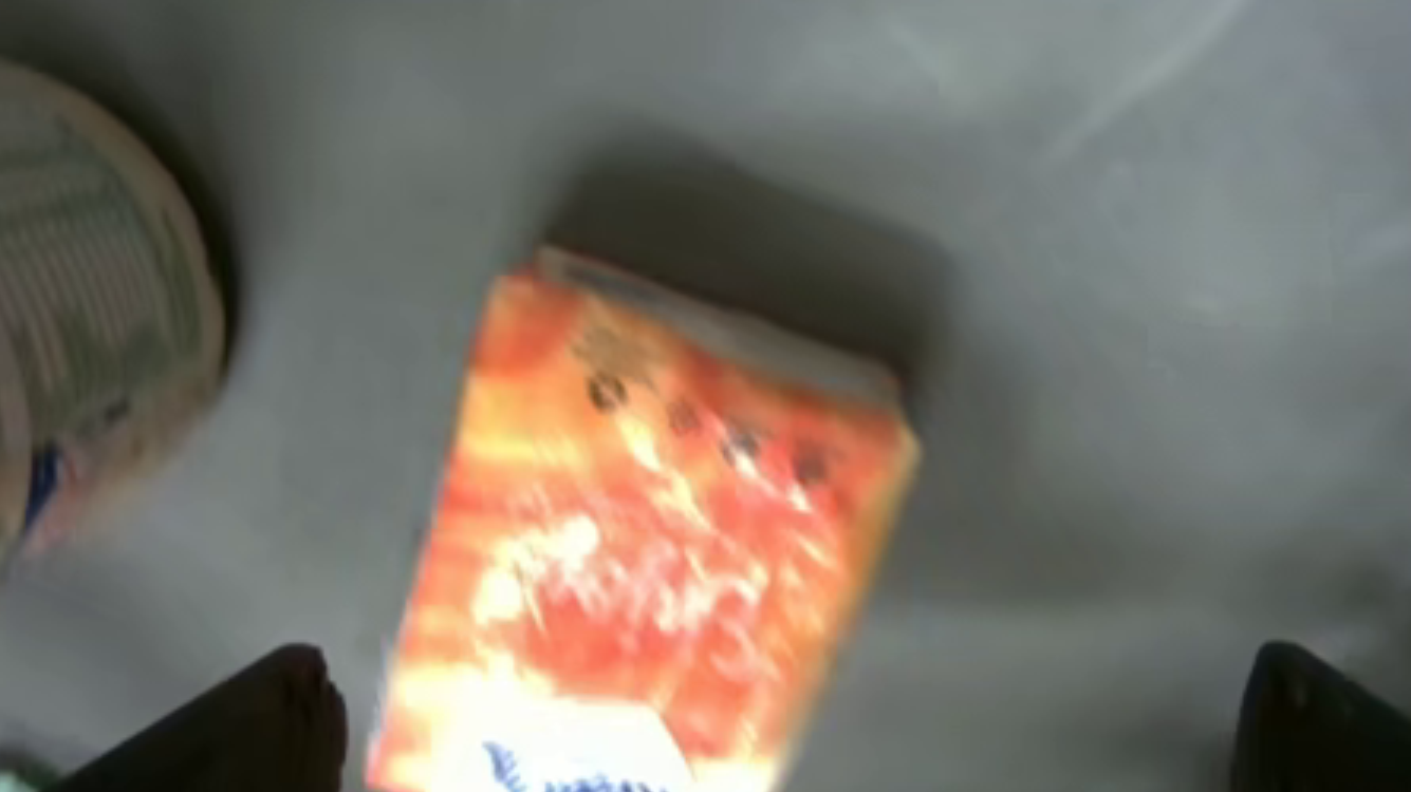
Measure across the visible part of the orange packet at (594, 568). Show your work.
Actual size: about 5.2 cm
Edge pixels: (437, 510), (832, 658)
Size in the image = sqrt((832 - 437)^2 + (658 - 510)^2) = 422 px
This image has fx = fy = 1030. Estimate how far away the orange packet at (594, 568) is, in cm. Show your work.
Distance = focal length * actual size / size in the image = 1030 * 5.2 / 422 = 12.7 cm
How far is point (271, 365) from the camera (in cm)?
15.1
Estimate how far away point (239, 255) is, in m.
0.146
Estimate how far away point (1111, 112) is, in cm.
13.2
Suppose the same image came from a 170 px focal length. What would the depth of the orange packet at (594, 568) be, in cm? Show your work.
Distance = focal length * actual size / size in the image = 170 * 5.2 / 422 = 2.1 cm
